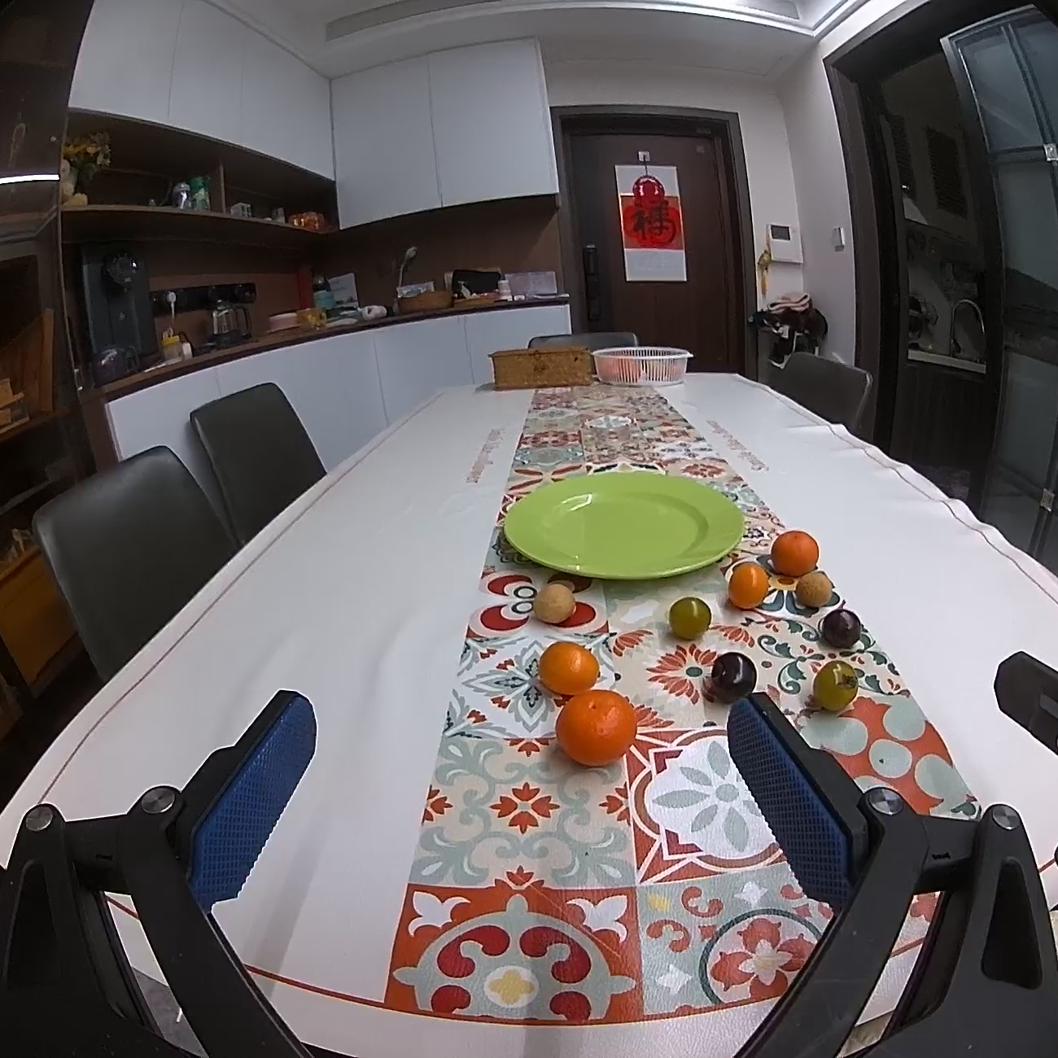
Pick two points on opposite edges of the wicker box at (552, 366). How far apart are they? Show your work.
Real size ≈ 25.7 cm
Edge pixels: (493, 370), (592, 365)
Size in the image = √((592 - 493)² + (370 - 365)²) = 99 px
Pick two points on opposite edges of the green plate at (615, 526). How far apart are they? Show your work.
Real size ≈ 21.7 cm
Edge pixels: (504, 525), (742, 525)
Size in the image = 742 - 504 = 238 px
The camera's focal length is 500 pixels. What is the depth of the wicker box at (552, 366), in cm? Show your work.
Distance = focal length · real size / size in the image = 500 · 25.7 / 99 = 129.8 cm
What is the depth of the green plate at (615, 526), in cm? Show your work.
Distance = focal length · real size / size in the image = 500 · 21.7 / 238 = 45.6 cm
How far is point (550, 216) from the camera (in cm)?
203.5
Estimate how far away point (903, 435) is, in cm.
174.2
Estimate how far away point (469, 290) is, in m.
2.154
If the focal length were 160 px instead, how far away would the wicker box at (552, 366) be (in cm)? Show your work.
Distance = focal length · real size / size in the image = 160 · 25.7 / 99 = 41.5 cm
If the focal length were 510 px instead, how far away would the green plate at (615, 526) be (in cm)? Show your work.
Distance = focal length · real size / size in the image = 510 · 21.7 / 238 = 46.5 cm
